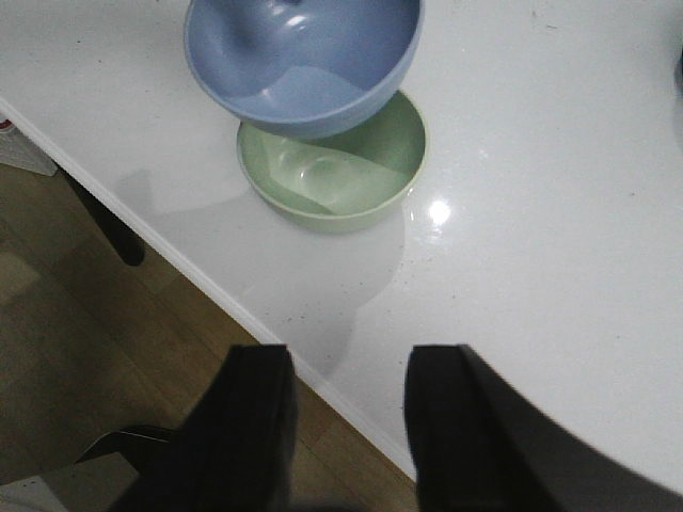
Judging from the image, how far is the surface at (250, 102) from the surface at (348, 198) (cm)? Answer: about 10.4 centimeters
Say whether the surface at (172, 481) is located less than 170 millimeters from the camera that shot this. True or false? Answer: true
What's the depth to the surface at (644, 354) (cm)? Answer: about 34.8 centimeters
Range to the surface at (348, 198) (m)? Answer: about 0.403 meters
